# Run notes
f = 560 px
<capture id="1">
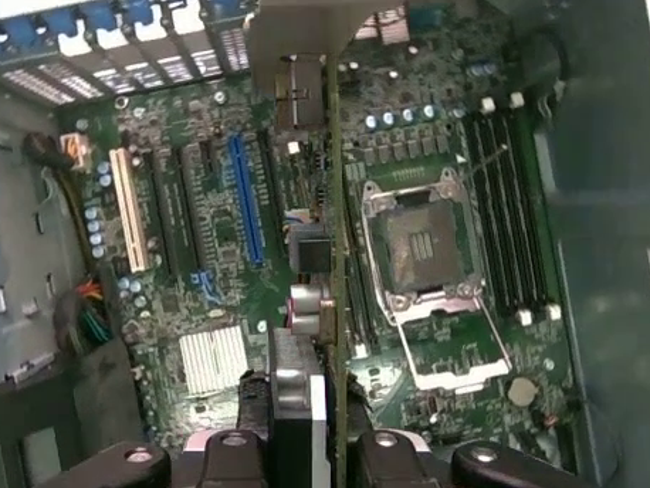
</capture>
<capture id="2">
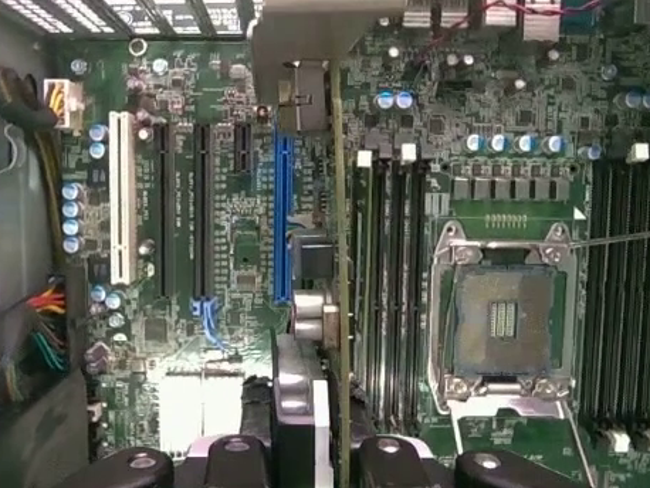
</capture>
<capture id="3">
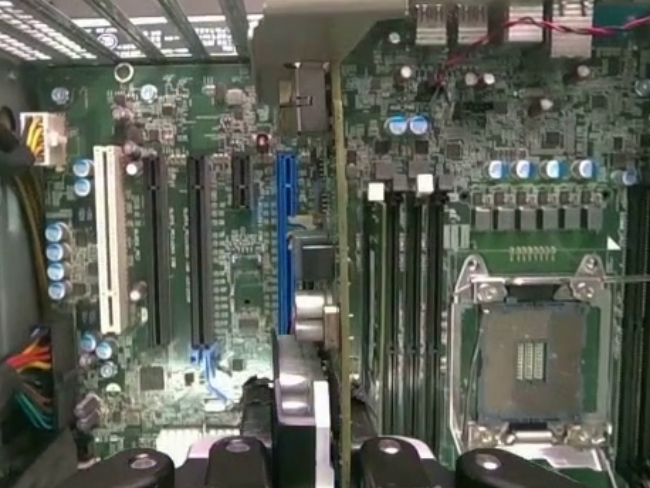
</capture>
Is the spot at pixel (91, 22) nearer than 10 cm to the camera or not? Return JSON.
{"result": false}
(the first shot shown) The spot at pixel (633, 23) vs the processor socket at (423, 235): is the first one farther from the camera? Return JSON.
{"result": false}
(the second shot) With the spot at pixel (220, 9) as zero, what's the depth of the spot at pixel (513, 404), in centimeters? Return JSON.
{"result_cm": 6.6}
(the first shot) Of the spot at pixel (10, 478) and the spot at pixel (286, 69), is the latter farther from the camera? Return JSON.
{"result": false}
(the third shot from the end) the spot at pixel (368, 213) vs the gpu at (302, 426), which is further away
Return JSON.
{"result": "spot at pixel (368, 213)"}
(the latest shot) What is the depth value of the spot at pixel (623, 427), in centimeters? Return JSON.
{"result_cm": 28.1}
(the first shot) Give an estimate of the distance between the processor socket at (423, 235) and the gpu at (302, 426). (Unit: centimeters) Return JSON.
{"result_cm": 29.8}
